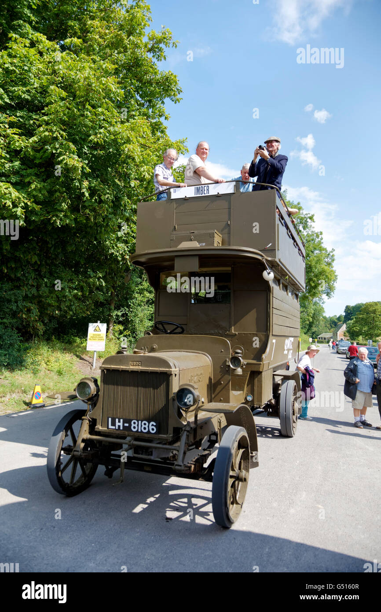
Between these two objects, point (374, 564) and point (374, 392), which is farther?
point (374, 392)

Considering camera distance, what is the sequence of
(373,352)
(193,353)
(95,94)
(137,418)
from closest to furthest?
(137,418) < (193,353) < (95,94) < (373,352)

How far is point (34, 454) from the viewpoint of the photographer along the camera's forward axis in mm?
5918

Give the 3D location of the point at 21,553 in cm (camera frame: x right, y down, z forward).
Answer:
(-141, 207, 333)

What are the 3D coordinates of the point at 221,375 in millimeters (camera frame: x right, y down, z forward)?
(415, 928, 5328)

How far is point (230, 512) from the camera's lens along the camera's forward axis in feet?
12.8

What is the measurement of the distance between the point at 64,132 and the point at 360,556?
1065 cm

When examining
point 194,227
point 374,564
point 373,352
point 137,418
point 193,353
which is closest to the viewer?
point 374,564

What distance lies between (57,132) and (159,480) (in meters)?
8.64

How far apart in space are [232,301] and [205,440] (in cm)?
240

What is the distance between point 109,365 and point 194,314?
233cm

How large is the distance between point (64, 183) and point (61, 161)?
87 cm

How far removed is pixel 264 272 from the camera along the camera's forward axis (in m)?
5.71

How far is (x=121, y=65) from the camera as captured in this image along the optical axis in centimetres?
1477

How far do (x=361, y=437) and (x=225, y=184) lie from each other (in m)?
5.42

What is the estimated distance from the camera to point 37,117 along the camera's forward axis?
10.3 m

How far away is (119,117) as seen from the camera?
12203mm

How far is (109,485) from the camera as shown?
16.1ft

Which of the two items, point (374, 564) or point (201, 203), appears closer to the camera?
point (374, 564)

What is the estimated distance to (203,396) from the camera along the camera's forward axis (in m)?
4.82

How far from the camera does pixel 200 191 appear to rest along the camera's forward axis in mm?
6324

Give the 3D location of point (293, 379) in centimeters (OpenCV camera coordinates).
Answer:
(214, 153, 825)
